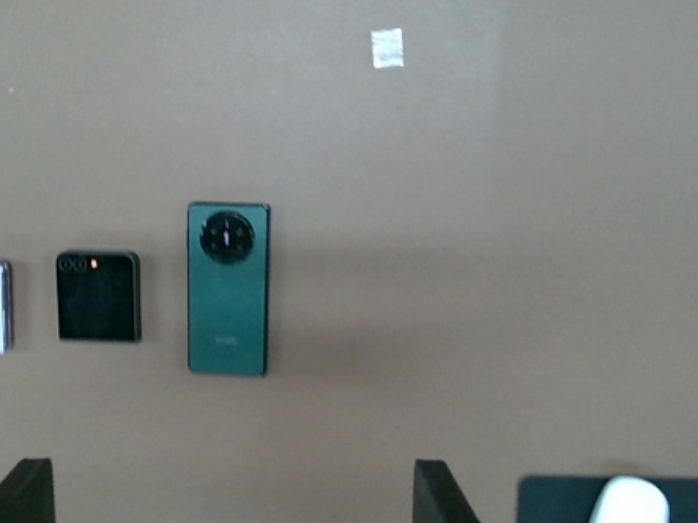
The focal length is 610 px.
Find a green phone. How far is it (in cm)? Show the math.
Pixel: (227, 232)
Opposite edges: (228, 204), (228, 374)
Size in the image = 374 − 204 = 170 px
True size ≈ 15.5 cm
Distance = focal length × true size ÷ size in the image = 610 × 15.5 ÷ 170 = 55.6 cm
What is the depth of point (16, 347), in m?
0.572
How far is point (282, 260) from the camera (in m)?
0.541
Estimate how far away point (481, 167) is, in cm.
51.4
